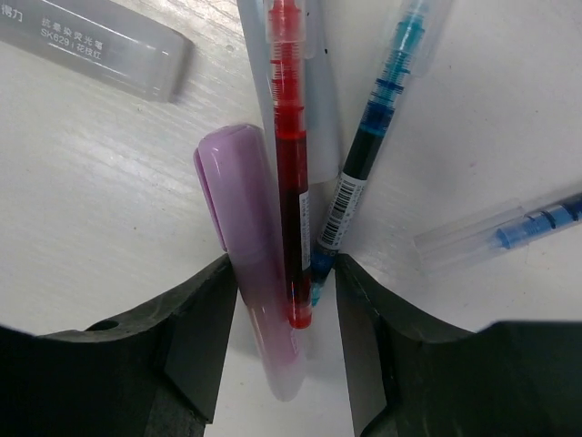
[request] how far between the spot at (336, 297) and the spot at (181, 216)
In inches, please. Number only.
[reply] 3
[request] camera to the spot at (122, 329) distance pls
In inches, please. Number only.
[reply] 3
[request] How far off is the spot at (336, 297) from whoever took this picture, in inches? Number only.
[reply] 6
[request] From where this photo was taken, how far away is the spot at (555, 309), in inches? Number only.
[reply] 6
